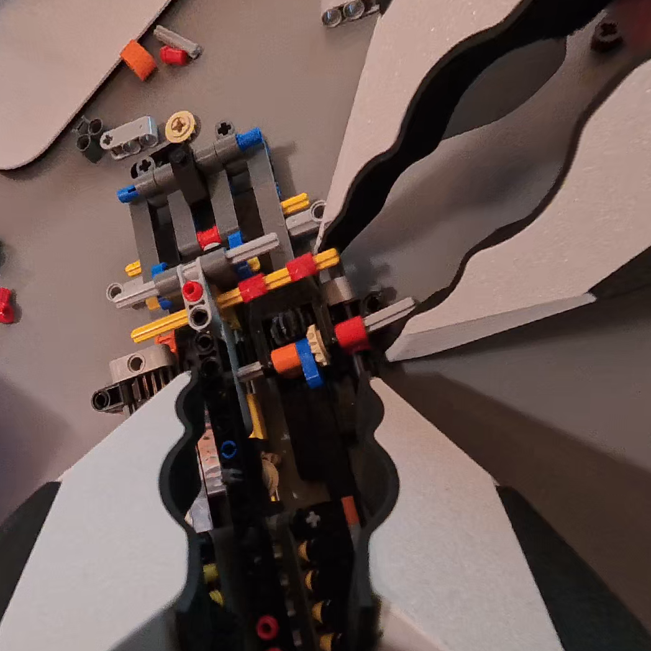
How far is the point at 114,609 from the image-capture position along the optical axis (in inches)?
2.37

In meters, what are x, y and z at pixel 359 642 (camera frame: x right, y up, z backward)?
(0.005, -0.049, -0.069)

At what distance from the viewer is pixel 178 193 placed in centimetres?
19.1

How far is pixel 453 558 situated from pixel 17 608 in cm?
6.4

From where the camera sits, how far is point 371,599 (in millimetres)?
65

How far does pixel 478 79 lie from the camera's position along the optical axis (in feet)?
0.458

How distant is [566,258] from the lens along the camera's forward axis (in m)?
0.110

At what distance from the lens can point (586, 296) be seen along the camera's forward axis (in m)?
0.110

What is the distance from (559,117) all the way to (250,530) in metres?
0.154

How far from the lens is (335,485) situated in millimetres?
143

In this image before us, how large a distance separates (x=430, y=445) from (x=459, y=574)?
0.108 feet

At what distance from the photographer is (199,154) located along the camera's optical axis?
18.6cm

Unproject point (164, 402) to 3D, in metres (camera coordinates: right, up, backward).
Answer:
(-0.037, -0.019, -0.111)

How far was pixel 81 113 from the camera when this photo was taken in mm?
231

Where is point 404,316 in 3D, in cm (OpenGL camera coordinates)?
(2.1, 0.0, -14.6)
